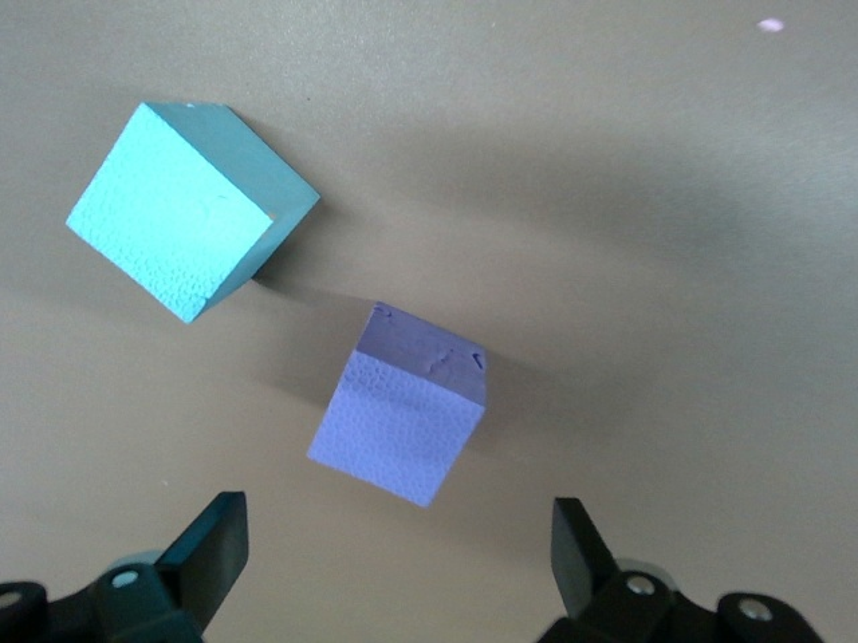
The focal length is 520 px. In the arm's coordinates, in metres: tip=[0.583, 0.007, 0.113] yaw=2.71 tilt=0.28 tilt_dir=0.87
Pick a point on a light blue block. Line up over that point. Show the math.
Light blue block: at (192, 201)
Going straight down, the gripper lands at: (418, 428)
Gap right in the picture ≈ -0.078 m
Gap up in the picture ≈ 0.095 m
Picture right, in the arm's axes = (cos(yaw), sin(yaw)) = (cos(2.71), sin(2.71)) = (-0.908, 0.418)
Picture up, in the arm's axes = (-sin(yaw), cos(yaw)) = (-0.418, -0.908)
Move = gap right × picture right + gap up × picture up = -0.078 × (-0.908, 0.418) + 0.095 × (-0.418, -0.908) = (0.031, -0.119) m
New position = tip + move = (0.583, 0.007) + (0.031, -0.119) = (0.614, -0.112) m
Length of the move = √(0.031² + (-0.119)²) = 0.123 m
Lined up before the move (within 0.02 m)? 0.123 ≥ 0.02, so no
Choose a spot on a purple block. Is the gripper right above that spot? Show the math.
Purple block: at (406, 407)
Going straight down, the gripper lands at: (418, 428)
Gap right in the picture ≈ -0.005 m
Gap up in the picture ≈ 0.010 m
Picture right, in the arm's axes = (cos(yaw), sin(yaw)) = (cos(2.71), sin(2.71)) = (-0.908, 0.418)
Picture up, in the arm's axes = (-sin(yaw), cos(yaw)) = (-0.418, -0.908)
Move = gap right × picture right + gap up × picture up = -0.005 × (-0.908, 0.418) + 0.010 × (-0.418, -0.908) = (0.000, -0.011) m
New position = tip + move = (0.583, 0.007) + (0.000, -0.011) = (0.583, -0.004) m
Length of the move = √(0.000² + (-0.011)²) = 0.011 m
Lined up (within 0.02 m)? 0.011 < 0.02, so yes
